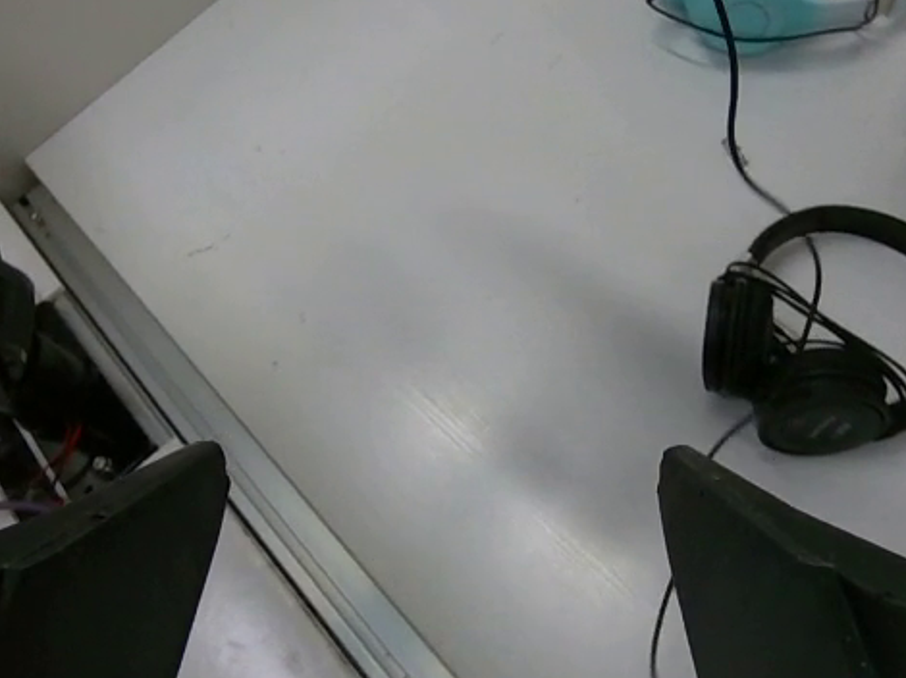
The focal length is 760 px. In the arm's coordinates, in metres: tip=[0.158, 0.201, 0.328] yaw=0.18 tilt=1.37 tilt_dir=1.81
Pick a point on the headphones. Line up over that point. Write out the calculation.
Headphones: at (826, 395)
Where the gripper would land: (606, 658)
Gap right in the picture ≈ 0.128 m
Gap up in the picture ≈ 0.116 m
Picture right, in the arm's axes = (cos(yaw), sin(yaw)) = (cos(0.18), sin(0.18)) = (0.984, 0.179)
Picture up, in the arm's axes = (-sin(yaw), cos(yaw)) = (-0.179, 0.984)
Move = gap right * picture right + gap up * picture up = 0.128 * (0.984, 0.179) + 0.116 * (-0.179, 0.984) = (0.105, 0.137) m
New position = tip + move = (0.158, 0.201) + (0.105, 0.137) = (0.263, 0.338) m
Length of the move = sqrt(0.105^2 + 0.137^2) = 0.173 m
Lined up to begin with (within 0.02 m)? 0.173 >= 0.02, so no
